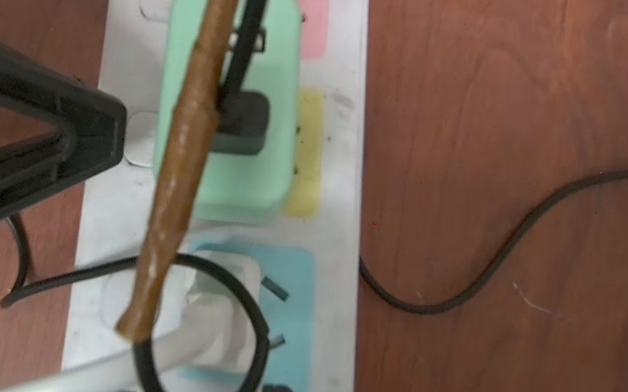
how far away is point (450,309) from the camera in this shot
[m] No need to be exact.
In this image, the depth of point (450,309) is roughly 0.15 meters.
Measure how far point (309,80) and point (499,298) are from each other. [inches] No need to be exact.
The distance from point (309,80) to point (499,298) is 3 inches.
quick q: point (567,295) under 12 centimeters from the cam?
nope
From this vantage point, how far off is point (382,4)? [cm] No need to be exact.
In this image, the depth of point (382,4) is roughly 16 centimeters.
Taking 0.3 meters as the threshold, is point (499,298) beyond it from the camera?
nope
